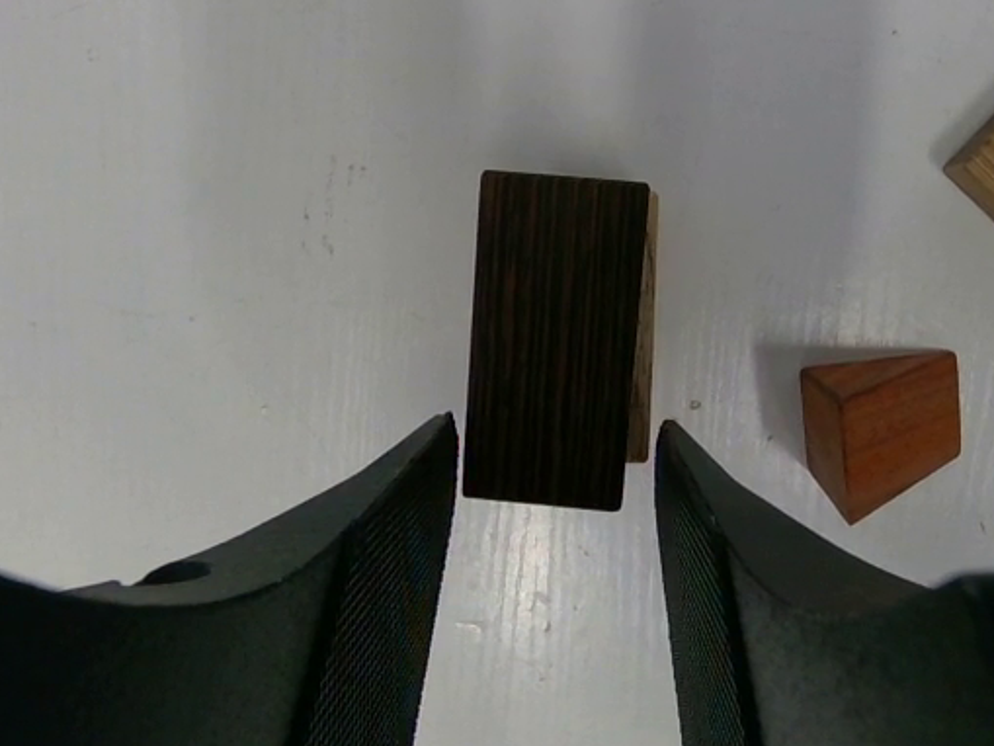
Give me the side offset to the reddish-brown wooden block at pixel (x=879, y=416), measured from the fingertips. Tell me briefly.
That's 7.5 cm to the right.
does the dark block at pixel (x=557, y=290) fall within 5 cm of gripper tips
Yes
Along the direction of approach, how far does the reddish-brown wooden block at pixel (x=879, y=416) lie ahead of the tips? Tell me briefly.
Approx. 2.0 cm.
